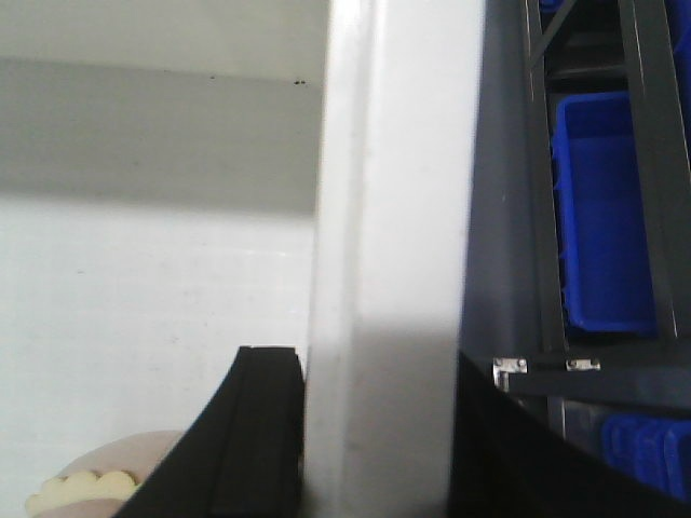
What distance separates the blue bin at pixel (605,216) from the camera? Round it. It's roughly 38 inches from the lens.
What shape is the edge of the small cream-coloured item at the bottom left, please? Wavy, with rounded bumps
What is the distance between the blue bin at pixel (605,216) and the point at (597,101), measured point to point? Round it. Roughly 8 inches in a straight line.
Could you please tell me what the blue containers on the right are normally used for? They are normally used for storing and organising items.
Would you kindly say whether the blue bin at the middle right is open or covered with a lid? It is open, with no lid on it.
